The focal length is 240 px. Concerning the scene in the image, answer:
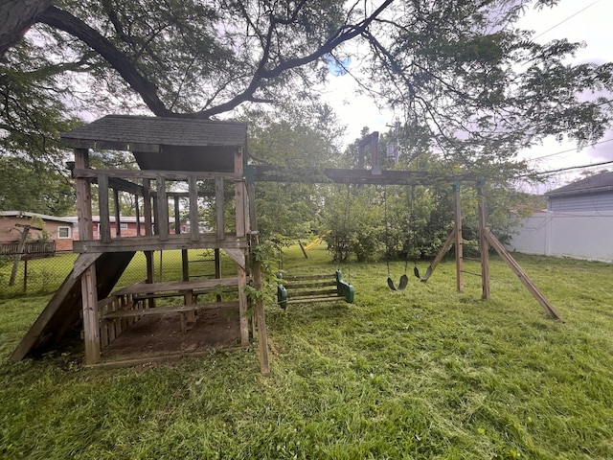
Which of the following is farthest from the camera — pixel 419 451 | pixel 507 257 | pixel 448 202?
pixel 448 202

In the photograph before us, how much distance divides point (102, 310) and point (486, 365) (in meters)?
5.19

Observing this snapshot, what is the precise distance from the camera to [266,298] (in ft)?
8.99

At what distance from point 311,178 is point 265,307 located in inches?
121

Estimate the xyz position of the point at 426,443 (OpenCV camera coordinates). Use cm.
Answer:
(95, 168, 188)

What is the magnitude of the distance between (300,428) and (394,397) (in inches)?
38.8

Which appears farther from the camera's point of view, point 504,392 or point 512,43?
point 512,43

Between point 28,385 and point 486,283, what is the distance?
7.29 m

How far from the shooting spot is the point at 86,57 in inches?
199

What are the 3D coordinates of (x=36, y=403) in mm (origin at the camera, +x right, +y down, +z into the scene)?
(-2639, 1701, 2330)

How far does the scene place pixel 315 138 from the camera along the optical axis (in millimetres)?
8523

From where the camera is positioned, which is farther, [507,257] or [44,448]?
[507,257]

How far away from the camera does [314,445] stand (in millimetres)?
1859

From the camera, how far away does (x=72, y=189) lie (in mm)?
7555

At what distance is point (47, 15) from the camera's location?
3.58 metres

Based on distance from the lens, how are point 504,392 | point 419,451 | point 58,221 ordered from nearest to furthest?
point 419,451
point 504,392
point 58,221

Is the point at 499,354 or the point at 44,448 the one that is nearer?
the point at 44,448

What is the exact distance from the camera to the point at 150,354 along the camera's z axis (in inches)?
127

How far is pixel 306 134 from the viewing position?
780 cm

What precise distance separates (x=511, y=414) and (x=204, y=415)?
2764 millimetres

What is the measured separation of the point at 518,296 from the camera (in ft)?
17.0

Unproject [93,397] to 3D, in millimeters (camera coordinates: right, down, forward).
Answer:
(-2162, 1696, 2416)

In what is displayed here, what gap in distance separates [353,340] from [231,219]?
17.8ft
